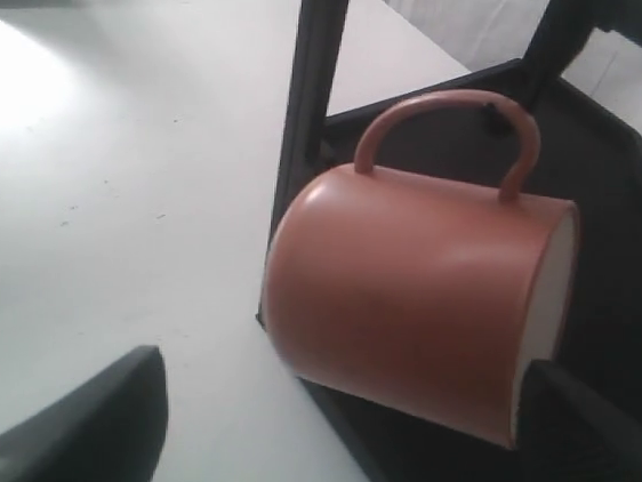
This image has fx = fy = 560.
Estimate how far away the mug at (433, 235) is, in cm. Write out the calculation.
Actual span ≈ 10.7 cm
Edges: (377, 402), (483, 92)
Span in pixels = √((483 - 377)² + (402 - 92)²) = 328 px
Distance from the camera = focal length · actual span / span in pixels = 560 · 10.7 / 328 = 18.3 cm
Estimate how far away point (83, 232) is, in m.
0.453
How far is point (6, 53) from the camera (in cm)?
58.2
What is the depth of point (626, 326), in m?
0.275
